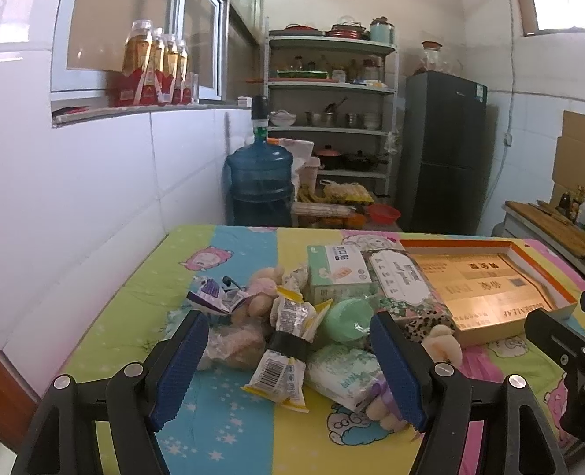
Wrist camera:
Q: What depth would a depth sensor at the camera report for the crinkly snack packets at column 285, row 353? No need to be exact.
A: 23 cm
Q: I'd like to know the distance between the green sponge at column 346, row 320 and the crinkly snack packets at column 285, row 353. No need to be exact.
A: 7 cm
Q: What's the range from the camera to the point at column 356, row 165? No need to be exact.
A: 211 cm
